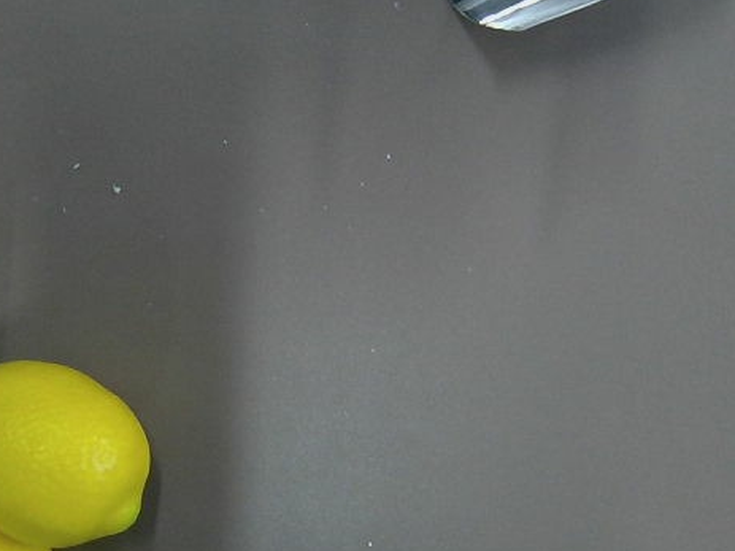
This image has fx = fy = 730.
pixel x=248, y=404 depth value (centimetres): 33.9
pixel x=635, y=296 depth (from camera) (centimetres): 33.1
pixel x=373, y=319 distance from lens (centimetres): 33.3
point-to-point distance pixel x=154, y=483–pixel x=597, y=300 (centimetres): 22.2
estimated depth of pixel x=529, y=84 (centimetres): 31.7
